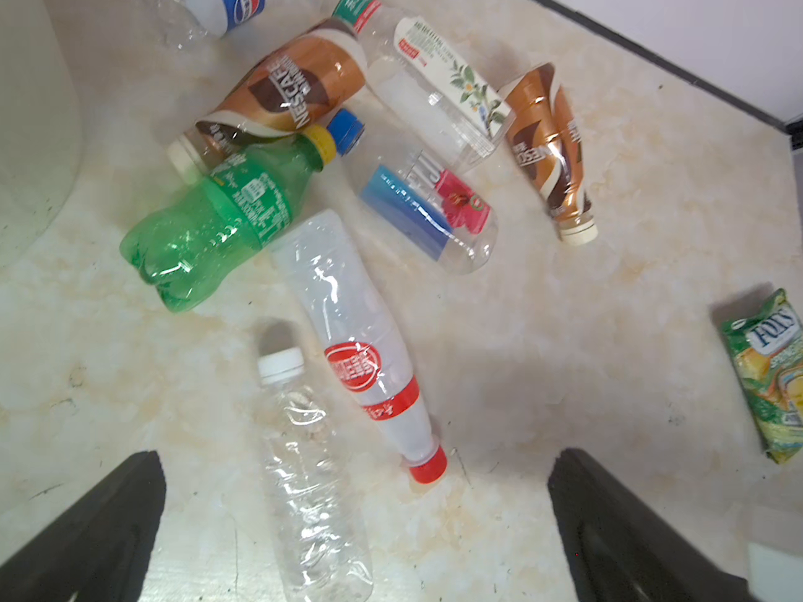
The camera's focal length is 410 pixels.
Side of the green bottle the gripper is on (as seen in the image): right
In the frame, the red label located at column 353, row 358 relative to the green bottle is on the right.
